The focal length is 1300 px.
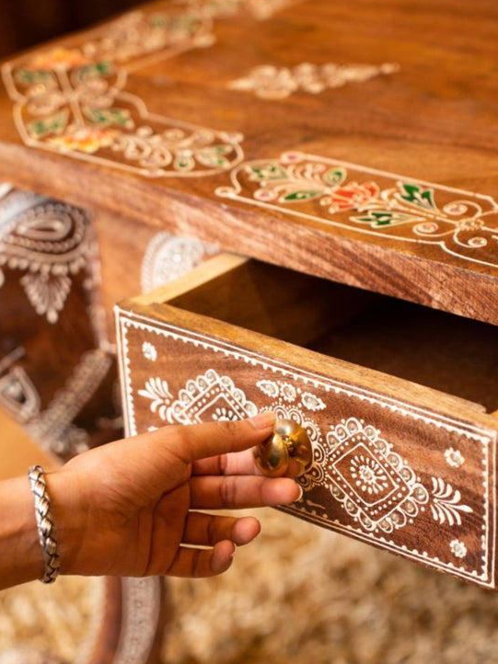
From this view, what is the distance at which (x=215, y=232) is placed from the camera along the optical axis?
2.90 feet

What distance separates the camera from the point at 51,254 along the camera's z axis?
105 centimetres

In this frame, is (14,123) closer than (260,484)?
No

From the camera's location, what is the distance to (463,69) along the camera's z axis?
110 centimetres

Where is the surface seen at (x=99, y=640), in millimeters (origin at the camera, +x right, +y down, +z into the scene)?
(-149, 308, 1288)

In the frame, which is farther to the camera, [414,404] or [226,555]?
[226,555]

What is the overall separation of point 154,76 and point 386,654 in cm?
65

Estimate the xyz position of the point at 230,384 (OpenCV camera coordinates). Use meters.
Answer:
(-0.01, 0.03, 0.77)

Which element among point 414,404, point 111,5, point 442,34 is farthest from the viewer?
point 111,5

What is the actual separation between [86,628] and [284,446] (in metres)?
0.79

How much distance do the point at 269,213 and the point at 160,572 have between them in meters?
0.24

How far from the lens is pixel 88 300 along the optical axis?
1067 millimetres

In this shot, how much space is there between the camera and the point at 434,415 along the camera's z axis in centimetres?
67

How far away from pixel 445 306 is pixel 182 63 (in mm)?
479

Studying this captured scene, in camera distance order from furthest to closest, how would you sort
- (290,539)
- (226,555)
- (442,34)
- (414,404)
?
(290,539) → (442,34) → (226,555) → (414,404)

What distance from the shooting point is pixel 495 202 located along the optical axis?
851 mm

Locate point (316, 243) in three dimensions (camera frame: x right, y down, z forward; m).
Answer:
(0.04, -0.06, 0.83)

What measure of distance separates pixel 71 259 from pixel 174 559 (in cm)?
31

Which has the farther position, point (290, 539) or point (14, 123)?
point (290, 539)

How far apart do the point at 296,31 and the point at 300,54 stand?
0.08 m

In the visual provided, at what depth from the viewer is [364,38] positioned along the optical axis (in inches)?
47.0

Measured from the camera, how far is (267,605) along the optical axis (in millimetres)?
1467

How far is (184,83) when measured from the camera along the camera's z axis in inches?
43.9
